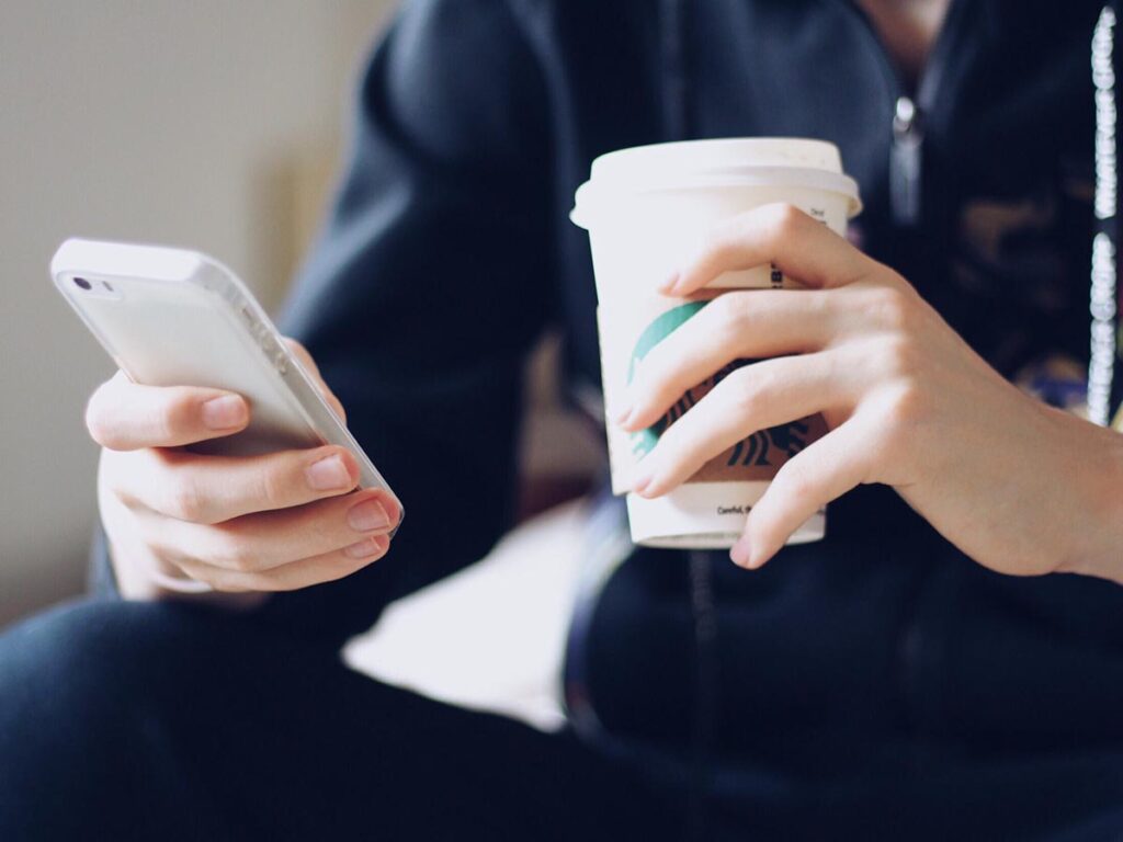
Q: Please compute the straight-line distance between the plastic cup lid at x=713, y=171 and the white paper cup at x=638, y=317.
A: 0.051 m
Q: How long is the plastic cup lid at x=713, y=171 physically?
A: 0.081 m
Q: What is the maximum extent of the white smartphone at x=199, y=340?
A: 0.126 m
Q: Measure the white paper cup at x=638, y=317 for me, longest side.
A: 0.126 m
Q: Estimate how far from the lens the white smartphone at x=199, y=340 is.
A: 0.511 m
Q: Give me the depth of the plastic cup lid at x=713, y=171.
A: 0.535 m
